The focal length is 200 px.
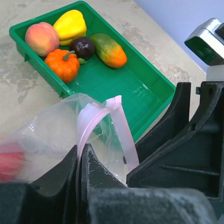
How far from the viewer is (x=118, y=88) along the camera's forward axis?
1.763 ft

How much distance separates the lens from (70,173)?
0.087m

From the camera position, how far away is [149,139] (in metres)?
0.234

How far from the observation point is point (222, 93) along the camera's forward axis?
16.8 cm

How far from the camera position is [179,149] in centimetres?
18.0

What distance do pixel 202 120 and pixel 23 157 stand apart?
11.68 inches

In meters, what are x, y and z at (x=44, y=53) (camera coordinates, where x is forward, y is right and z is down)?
(0.453, -0.158, -0.135)

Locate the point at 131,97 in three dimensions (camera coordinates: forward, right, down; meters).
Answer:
(0.540, 0.051, -0.038)

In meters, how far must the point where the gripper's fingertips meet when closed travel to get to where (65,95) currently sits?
0.293

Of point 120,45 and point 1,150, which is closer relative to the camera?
point 1,150

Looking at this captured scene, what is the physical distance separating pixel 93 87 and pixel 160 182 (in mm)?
361

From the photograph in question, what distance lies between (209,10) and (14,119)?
0.670 metres

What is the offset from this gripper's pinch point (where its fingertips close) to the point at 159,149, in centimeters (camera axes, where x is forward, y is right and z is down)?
(3.8, 6.4, 0.9)

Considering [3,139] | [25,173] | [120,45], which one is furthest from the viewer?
[120,45]

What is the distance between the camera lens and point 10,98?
41.7 centimetres

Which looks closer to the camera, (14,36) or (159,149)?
(159,149)

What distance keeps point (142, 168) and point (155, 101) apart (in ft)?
1.303

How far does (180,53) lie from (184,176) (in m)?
0.615

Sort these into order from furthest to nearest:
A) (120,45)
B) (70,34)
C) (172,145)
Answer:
1. (120,45)
2. (70,34)
3. (172,145)

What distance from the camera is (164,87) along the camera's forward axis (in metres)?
0.539

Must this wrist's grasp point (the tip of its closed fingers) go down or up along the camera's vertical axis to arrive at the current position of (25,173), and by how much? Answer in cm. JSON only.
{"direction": "down", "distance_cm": 8.1}

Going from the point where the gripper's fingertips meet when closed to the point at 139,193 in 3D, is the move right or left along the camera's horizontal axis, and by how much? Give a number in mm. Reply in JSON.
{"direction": "right", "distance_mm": 26}

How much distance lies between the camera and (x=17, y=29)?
43.2 cm

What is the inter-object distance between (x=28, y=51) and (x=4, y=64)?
0.082m

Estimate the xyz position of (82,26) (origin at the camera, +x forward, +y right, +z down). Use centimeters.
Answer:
(50.9, -7.7, -22.0)

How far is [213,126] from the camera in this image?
17.3cm

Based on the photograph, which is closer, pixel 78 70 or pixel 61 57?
pixel 61 57
